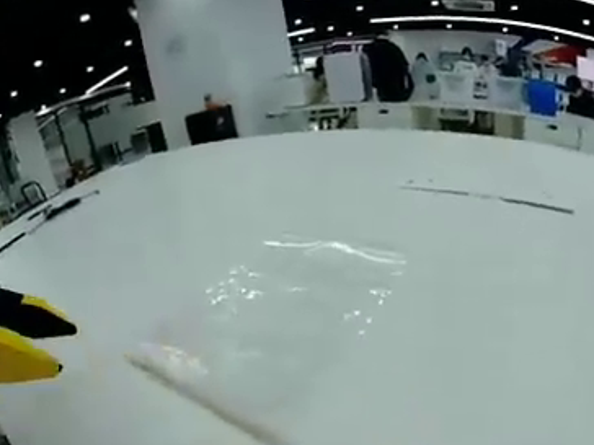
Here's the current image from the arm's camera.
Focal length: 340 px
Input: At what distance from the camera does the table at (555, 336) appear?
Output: 20.0 centimetres
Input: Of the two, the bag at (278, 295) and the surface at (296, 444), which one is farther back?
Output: the bag at (278, 295)
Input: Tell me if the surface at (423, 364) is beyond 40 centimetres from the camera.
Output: no
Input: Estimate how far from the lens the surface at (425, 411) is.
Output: 17.2 centimetres
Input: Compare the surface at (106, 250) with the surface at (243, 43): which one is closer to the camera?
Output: the surface at (106, 250)
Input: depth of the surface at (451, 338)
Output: 22.5 centimetres
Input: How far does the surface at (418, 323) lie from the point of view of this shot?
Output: 24.6 centimetres
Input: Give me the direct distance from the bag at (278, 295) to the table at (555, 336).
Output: 24.7 centimetres
